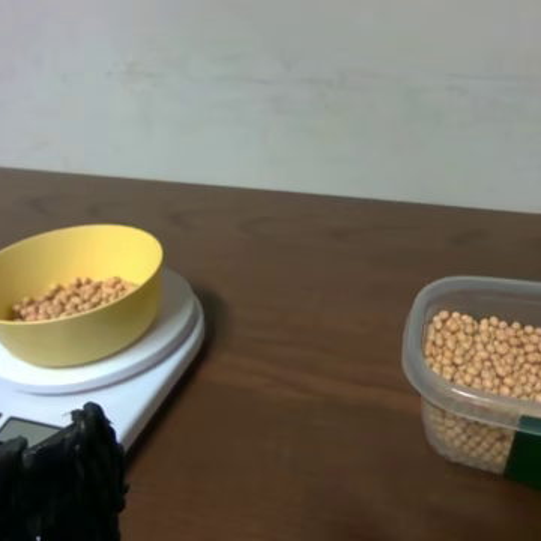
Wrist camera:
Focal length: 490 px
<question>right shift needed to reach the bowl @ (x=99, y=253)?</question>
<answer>no</answer>
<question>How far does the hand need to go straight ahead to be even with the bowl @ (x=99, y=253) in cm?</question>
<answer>26.4 centimetres</answer>
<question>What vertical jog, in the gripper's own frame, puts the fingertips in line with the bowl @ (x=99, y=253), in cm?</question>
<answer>down 7.0 centimetres</answer>
